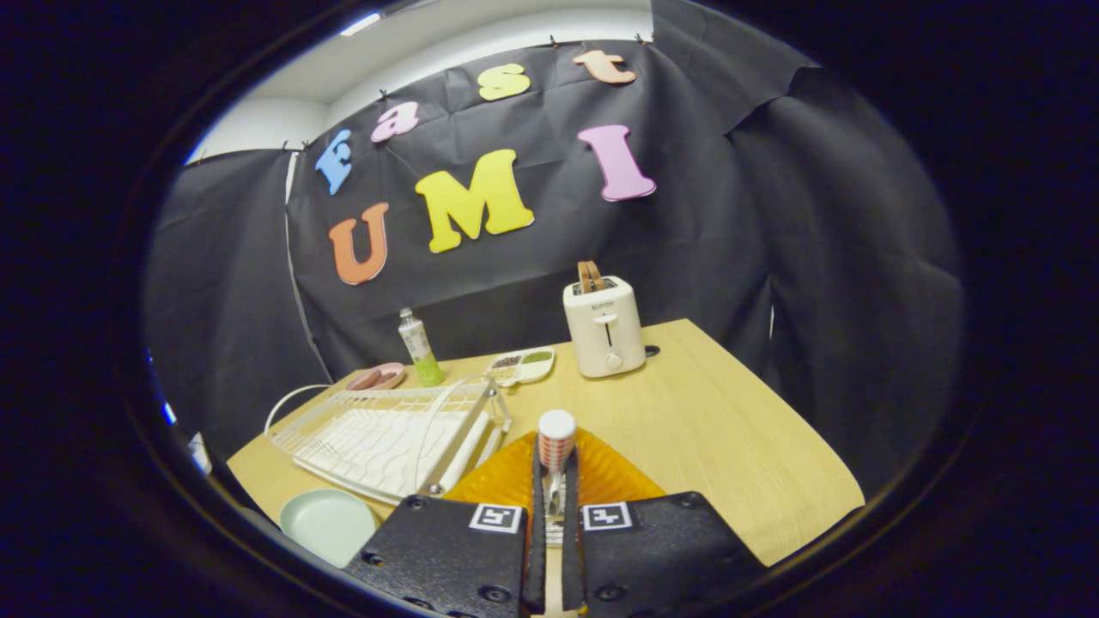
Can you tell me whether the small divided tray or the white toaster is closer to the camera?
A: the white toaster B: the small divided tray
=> A
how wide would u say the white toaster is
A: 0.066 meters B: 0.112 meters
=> B
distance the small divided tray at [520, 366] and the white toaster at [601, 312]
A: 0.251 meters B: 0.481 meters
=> A
